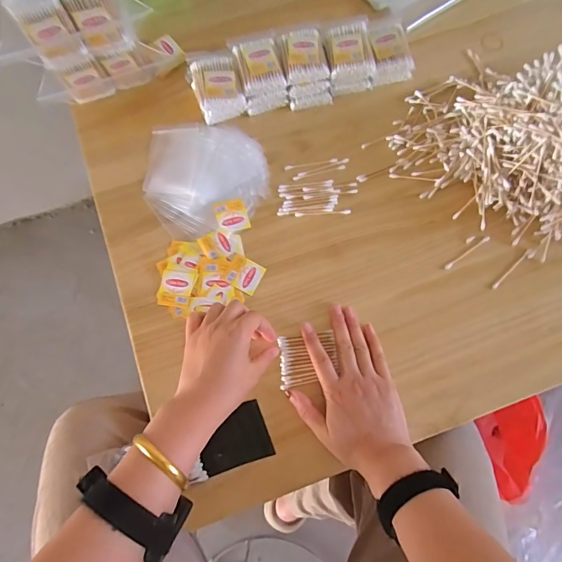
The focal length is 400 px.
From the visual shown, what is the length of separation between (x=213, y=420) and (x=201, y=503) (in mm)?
121

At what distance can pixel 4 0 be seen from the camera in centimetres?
43.1

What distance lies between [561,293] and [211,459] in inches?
17.94

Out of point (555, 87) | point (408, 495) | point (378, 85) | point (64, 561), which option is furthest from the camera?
point (378, 85)

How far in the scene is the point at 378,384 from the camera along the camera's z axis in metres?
0.440

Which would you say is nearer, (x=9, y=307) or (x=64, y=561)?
(x=64, y=561)

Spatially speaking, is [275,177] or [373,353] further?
[275,177]

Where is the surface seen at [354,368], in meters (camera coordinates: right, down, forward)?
(0.082, 0.097, 0.444)

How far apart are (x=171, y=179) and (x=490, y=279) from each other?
423 mm

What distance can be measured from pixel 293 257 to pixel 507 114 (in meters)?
0.301

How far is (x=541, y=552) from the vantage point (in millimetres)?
476

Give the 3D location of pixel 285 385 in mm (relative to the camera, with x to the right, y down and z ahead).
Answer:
(5, 121, 461)

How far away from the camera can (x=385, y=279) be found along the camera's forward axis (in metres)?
0.497

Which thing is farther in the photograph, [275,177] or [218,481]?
[275,177]

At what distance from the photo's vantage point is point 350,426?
0.420m

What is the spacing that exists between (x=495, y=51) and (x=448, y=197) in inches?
9.61

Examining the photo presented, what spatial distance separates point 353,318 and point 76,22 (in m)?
0.468

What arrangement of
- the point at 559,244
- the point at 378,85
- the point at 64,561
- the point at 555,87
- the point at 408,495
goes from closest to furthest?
1. the point at 64,561
2. the point at 408,495
3. the point at 555,87
4. the point at 559,244
5. the point at 378,85

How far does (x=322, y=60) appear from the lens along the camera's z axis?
1.700ft

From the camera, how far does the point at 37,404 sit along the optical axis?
94.7 cm

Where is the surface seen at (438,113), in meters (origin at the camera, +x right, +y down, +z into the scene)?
(0.214, -0.227, 0.541)

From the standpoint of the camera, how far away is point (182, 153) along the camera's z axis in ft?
1.750

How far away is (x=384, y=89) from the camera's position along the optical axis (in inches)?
22.00
